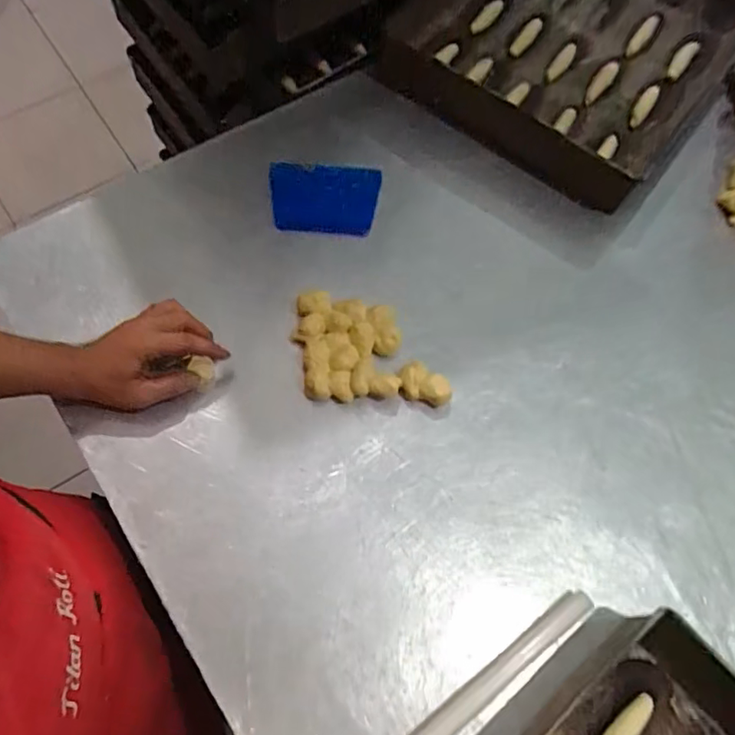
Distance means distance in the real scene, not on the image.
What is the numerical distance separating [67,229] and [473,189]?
465 mm

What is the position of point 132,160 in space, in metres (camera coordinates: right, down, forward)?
(-0.696, -0.591, 1.676)

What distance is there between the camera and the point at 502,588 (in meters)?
0.52

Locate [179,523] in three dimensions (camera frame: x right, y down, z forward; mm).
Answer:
(-182, 151, 510)

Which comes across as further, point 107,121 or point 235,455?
point 107,121

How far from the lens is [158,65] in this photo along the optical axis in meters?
0.87

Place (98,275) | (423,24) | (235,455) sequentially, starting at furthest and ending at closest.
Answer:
(423,24) → (98,275) → (235,455)

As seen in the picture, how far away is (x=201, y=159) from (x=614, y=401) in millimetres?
531

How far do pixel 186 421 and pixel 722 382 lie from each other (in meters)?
0.56

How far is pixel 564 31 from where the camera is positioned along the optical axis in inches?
32.80

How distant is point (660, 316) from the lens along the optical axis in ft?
2.18

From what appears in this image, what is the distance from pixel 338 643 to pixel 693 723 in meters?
0.31

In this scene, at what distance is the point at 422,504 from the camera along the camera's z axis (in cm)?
54.7

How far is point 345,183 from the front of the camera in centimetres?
68.6

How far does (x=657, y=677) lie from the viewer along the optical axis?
492mm

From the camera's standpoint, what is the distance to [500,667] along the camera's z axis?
1.602 ft

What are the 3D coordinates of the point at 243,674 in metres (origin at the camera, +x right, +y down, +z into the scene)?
(-0.110, 0.272, 0.458)

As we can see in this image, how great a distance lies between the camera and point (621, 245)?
693mm

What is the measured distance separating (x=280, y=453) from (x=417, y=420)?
5.73 inches

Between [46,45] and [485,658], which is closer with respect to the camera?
[485,658]

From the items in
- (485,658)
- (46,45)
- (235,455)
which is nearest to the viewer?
(485,658)

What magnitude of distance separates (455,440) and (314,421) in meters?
0.14

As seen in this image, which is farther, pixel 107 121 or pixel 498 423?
pixel 107 121
